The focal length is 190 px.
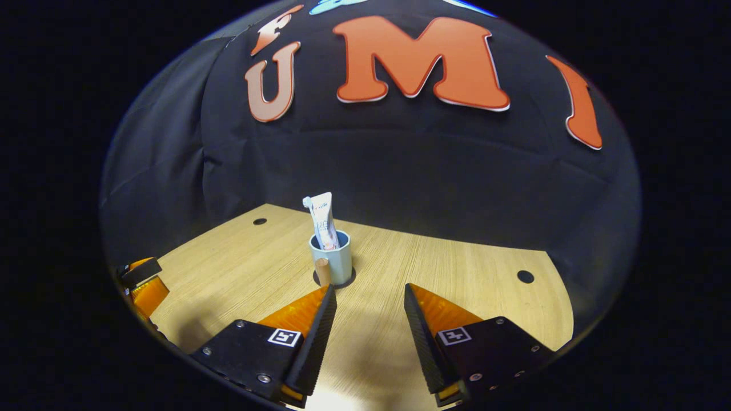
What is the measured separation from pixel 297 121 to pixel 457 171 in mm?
433

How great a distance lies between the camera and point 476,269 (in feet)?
1.182

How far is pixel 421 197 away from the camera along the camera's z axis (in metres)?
0.433

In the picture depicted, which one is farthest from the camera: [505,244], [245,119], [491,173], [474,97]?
[245,119]

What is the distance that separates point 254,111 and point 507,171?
0.747 m

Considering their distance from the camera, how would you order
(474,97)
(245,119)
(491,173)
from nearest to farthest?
(474,97) → (491,173) → (245,119)

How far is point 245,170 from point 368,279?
0.693 m

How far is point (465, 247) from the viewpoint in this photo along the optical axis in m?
0.440

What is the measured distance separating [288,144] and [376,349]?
60.0cm

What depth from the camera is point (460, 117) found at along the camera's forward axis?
0.933 feet

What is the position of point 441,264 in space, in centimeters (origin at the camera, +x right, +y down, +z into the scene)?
(17.6, 14.3, 39.0)

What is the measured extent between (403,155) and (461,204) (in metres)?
0.190

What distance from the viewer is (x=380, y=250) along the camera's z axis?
1.480 ft

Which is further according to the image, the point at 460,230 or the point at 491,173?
the point at 460,230

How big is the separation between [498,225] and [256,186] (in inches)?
34.33

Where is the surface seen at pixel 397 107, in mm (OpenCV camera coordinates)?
(64, -245, 322)

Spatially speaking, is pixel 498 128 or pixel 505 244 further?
pixel 505 244

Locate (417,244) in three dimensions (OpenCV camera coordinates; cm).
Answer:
(13.6, 10.4, 47.0)

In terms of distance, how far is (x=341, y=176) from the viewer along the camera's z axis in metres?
0.487

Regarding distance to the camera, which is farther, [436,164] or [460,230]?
[460,230]

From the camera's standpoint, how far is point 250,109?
0.438 m

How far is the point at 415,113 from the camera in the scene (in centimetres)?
31.7

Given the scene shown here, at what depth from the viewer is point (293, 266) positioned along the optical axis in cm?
38.5
